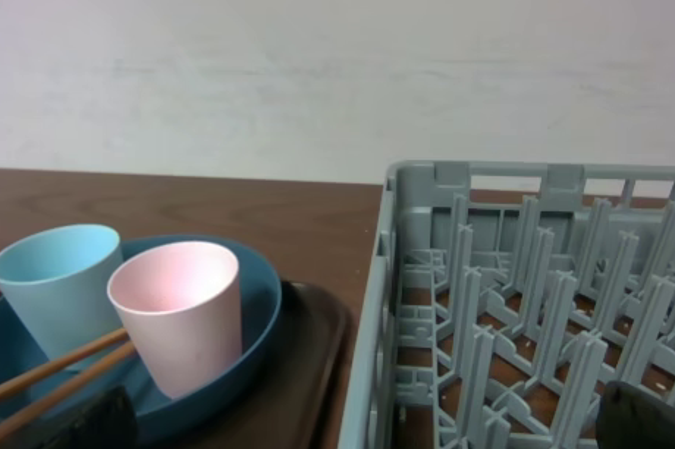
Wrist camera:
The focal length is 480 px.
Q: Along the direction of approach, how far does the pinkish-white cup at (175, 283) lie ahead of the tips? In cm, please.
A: 20.2 centimeters
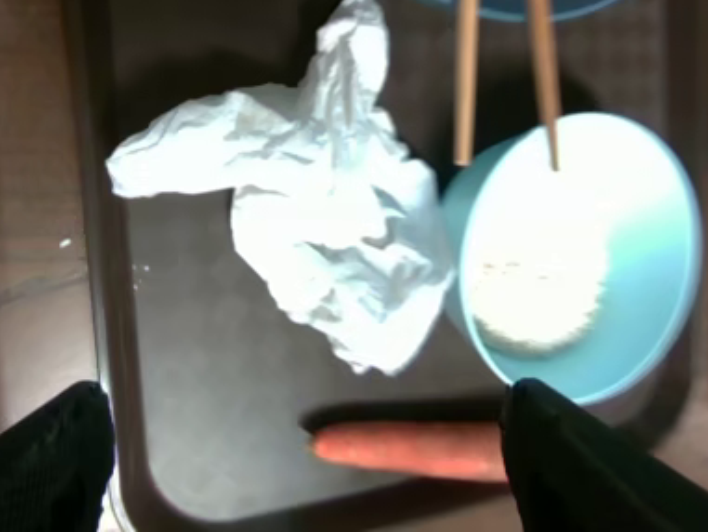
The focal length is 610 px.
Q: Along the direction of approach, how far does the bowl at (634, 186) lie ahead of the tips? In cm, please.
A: 17.2 centimeters
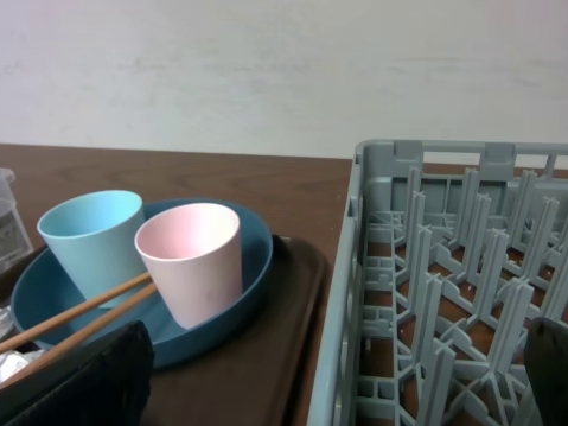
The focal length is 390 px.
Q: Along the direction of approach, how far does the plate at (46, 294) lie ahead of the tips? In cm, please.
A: 18.1 centimeters
